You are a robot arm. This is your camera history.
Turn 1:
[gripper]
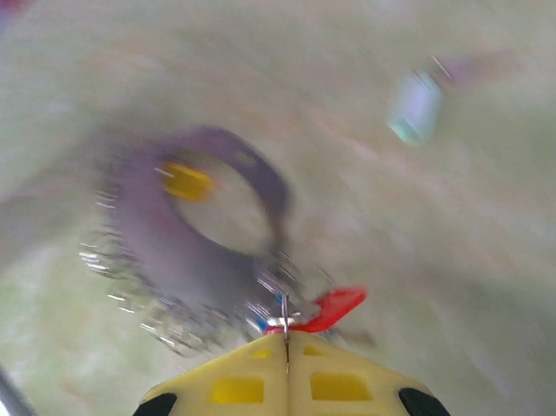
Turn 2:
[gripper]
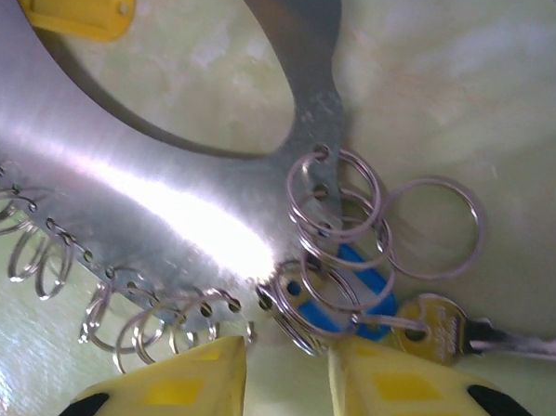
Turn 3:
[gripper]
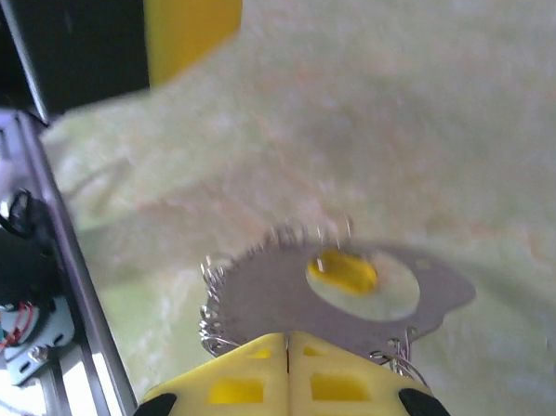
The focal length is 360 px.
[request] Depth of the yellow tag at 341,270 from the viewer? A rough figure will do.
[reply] approx. 25 centimetres
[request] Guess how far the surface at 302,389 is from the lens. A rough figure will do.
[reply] approx. 6 centimetres
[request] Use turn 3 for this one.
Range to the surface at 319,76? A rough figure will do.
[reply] approx. 36 centimetres
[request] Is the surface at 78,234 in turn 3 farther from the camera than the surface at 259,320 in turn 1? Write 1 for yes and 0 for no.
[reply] 1
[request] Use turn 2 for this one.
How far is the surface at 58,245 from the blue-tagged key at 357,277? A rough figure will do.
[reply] approx. 11 centimetres
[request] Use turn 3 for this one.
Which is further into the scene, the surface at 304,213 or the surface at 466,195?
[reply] the surface at 304,213
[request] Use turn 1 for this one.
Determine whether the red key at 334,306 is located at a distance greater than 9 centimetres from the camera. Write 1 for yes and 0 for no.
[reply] 1
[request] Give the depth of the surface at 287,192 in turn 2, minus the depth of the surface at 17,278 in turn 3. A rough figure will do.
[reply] -21 centimetres
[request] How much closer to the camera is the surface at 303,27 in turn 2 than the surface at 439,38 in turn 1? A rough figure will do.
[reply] 17 centimetres
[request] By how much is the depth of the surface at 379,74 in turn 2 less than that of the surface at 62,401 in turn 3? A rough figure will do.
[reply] 19 centimetres
